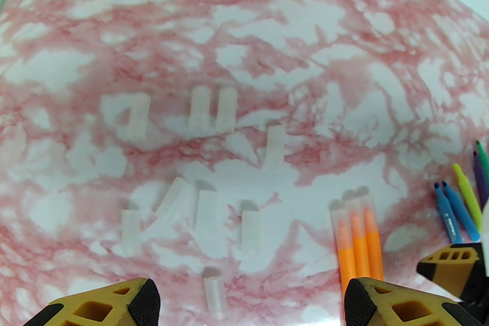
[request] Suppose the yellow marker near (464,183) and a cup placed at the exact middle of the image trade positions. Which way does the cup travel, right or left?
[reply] Right.
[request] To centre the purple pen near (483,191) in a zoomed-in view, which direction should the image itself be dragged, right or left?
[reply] Left.
